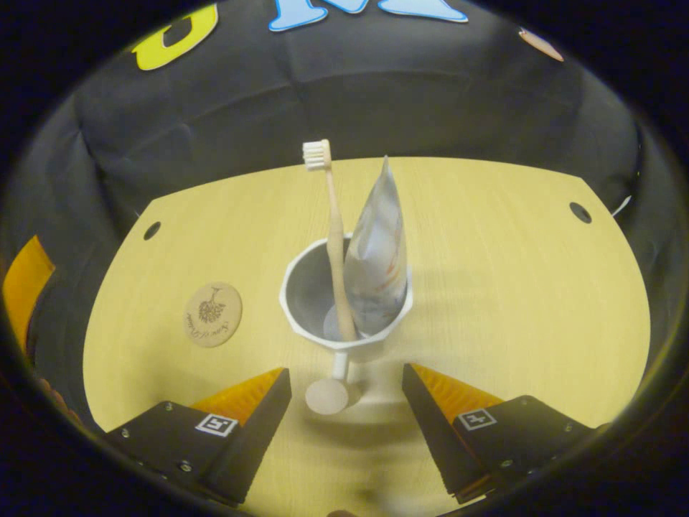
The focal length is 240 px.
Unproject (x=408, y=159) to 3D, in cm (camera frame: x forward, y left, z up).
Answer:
(38.4, -11.8, 20.9)

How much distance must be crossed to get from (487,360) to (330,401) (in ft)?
0.55

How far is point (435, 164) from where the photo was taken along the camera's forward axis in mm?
365

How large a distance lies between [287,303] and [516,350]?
22.4 centimetres

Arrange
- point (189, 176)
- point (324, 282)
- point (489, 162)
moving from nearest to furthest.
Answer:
point (324, 282), point (489, 162), point (189, 176)

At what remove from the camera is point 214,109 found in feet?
1.11

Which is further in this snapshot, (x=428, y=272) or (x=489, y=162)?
(x=489, y=162)

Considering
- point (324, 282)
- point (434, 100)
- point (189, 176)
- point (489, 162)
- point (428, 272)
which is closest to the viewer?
point (324, 282)

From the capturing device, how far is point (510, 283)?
0.699 feet

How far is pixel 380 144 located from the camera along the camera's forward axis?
399mm

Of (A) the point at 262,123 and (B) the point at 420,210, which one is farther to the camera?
(A) the point at 262,123

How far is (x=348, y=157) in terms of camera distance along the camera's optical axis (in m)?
0.43

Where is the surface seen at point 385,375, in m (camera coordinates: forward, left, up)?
(0.184, -0.038, -0.121)

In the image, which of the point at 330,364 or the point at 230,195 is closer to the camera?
the point at 330,364

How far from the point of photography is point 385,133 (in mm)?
376

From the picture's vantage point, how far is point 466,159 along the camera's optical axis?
14.44 inches

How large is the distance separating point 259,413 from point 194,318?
220mm

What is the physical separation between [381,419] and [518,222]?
32.6cm

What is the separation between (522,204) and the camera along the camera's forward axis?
278 millimetres

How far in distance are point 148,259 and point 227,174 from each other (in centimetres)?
30.3

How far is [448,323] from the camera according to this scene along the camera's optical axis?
0.668 feet

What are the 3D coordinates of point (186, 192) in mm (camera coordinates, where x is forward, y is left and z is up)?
(457, 394, 191)

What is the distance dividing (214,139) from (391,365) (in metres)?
0.59
